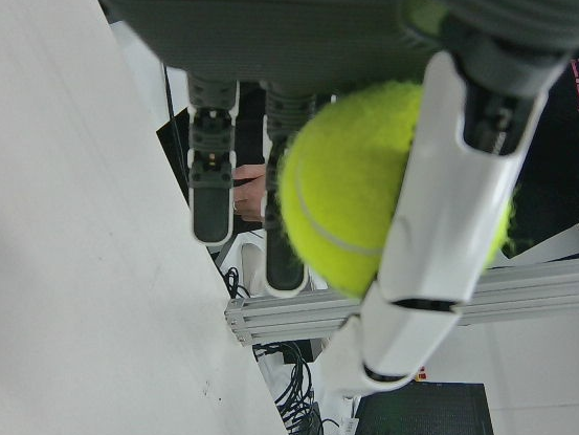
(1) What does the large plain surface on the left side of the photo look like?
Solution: It is a smooth, pale, whitish surface with a few small marks.
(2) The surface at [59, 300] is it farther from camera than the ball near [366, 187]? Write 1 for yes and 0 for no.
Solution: 1
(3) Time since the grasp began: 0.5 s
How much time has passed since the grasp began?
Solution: 0.5 s
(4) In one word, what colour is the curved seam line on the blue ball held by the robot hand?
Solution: Whitish, but the ball is yellow-green, not blue.
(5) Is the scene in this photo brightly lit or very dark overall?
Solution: Brightly lit
